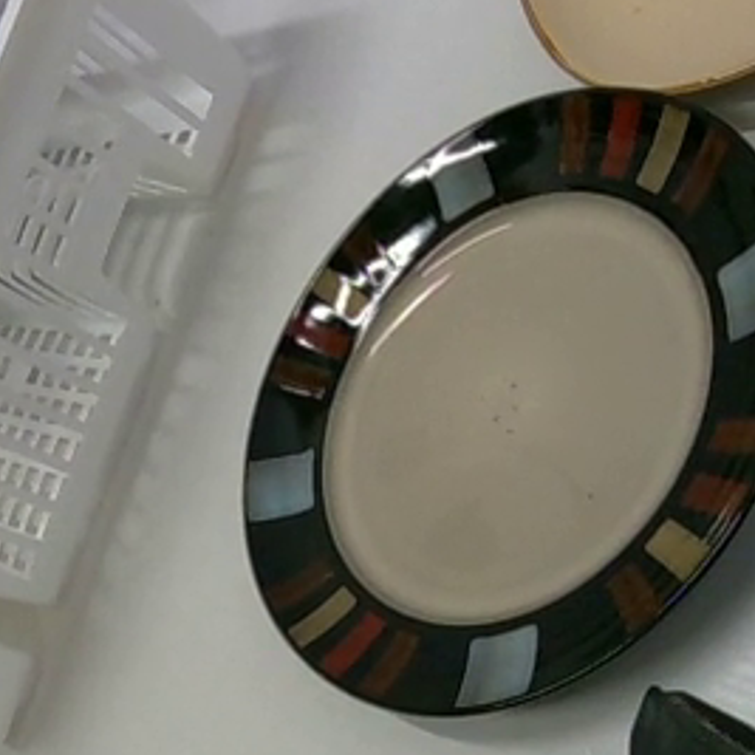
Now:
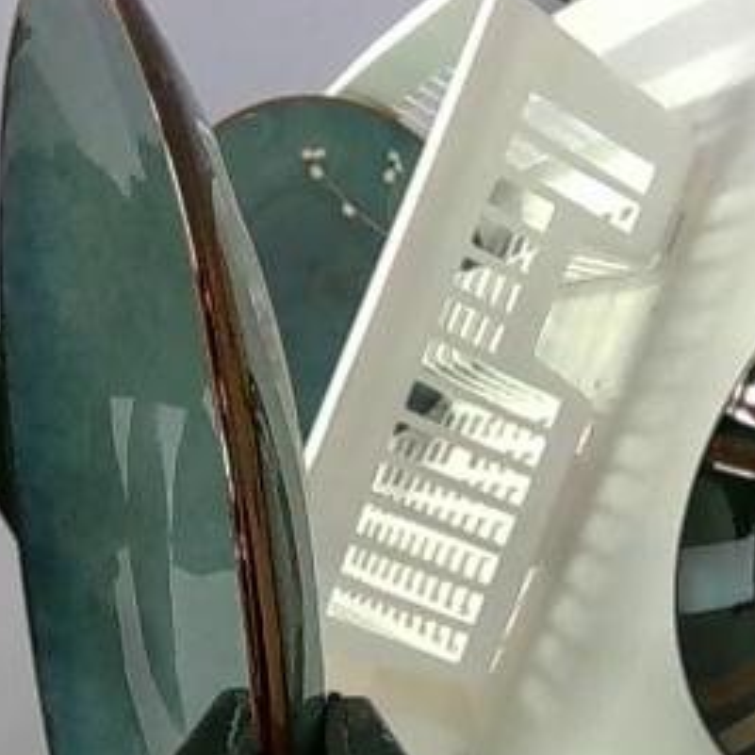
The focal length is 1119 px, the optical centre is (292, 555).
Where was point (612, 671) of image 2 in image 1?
[182, 579]
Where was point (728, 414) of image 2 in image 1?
[287, 336]
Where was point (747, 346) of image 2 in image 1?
[304, 274]
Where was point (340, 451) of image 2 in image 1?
out of view
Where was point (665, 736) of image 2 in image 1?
[235, 637]
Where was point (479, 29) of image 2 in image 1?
out of view
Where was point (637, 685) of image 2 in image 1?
[207, 591]
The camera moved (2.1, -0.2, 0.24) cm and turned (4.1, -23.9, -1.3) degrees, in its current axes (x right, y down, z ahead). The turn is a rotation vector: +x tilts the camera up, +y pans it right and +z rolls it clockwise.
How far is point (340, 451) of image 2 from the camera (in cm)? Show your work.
Same point in image 1: out of view, so can't triangulate
Estimated depth ≈ 47.9 cm
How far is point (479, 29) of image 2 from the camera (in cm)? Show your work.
Same point in image 1: out of view, so can't triangulate
Estimated depth ≈ 47.1 cm
